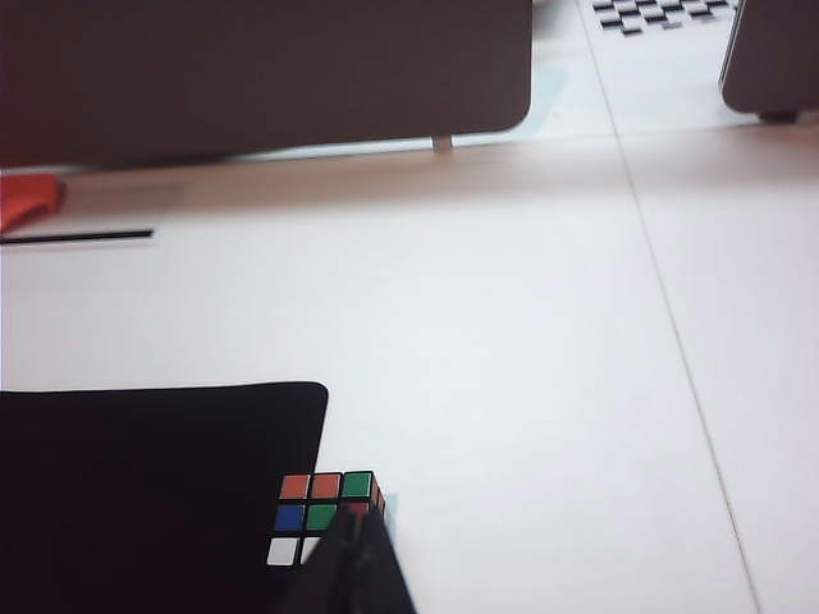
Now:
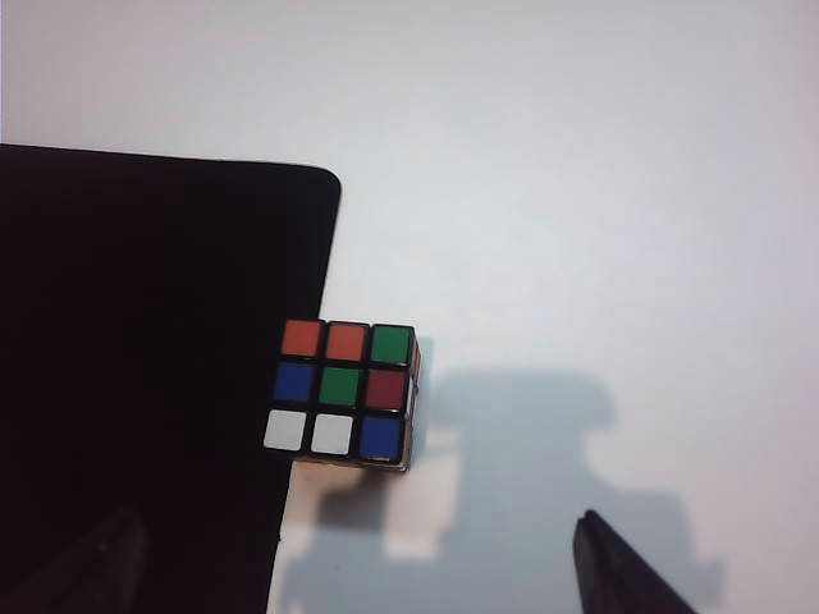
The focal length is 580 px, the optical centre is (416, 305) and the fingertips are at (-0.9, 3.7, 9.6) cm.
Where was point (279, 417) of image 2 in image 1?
[278, 543]
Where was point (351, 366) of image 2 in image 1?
[328, 502]
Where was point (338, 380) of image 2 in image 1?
[320, 513]
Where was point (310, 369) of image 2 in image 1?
[300, 507]
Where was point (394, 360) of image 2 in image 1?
[359, 494]
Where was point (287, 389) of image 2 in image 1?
[284, 523]
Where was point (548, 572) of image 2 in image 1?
out of view
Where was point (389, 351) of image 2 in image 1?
[356, 488]
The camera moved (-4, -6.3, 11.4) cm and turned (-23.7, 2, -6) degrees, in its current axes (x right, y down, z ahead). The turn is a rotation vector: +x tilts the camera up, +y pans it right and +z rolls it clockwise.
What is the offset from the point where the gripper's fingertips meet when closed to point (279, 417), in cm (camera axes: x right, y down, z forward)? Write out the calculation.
In image 1: (278, 543)
Lens distortion: small
Without the rotation = (278, 543) rotated by (23.7, -2, 6) degrees = (256, 277)
Shift in y = 277 − 417 = -140 px
Pixels from centre = 277 − 305 = -28 px
Depth = (focal length × move down − pixels from centre × move ahead) ÷ shift = (580 × (-6.3) − (-28) × 11.4) ÷ (-140) = (-3654 − (-319.2)) ÷ (-140) = -3334.8 ÷ (-140) = 23.8 cm
Right of the camera = (x − centre x) × depth ÷ focal length = (279 − 416) × 23.8 ÷ 580 = -5.6 cm
Down from the camera = (y − centre y) × depth ÷ focal length = (417 − 305) × 23.8 ÷ 580 = 4.6 cm
From the fingertips = (right, down, depth) − fingertips = (-5.6, 4.6, 23.8) − (-0.9, 3.7, 9.6) = (-4.7, 0.9, 14.2) cm
Is that point where the fingertips would close? no
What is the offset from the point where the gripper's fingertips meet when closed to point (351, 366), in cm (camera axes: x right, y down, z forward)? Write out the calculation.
In image 1: (328, 502)
Lens distortion: small
Without the rotation = (328, 502) rotated by (23.7, -2, 6) degrees = (305, 245)
Shift in y = 245 − 366 = -121 px
Pixels from centre = 245 − 305 = -60 px
Depth = (focal length × move down − pixels from centre × move ahead) ÷ shift = (580 × (-6.3) − (-60) × 11.4) ÷ (-121) = (-3654 − (-684)) ÷ (-121) = -2970 ÷ (-121) = 24.5 cm
Right of the camera = (x − centre x) × depth ÷ focal length = (351 − 416) × 24.5 ÷ 580 = -2.7 cm
Down from the camera = (y − centre y) × depth ÷ focal length = (366 − 305) × 24.5 ÷ 580 = 2.6 cm
From the fingertips = (right, down, depth) − fingertips = (-2.7, 2.6, 24.5) − (-0.9, 3.7, 9.6) = (-1.8, -1.1, 14.9) cm
Is that point where the fingertips would close? no
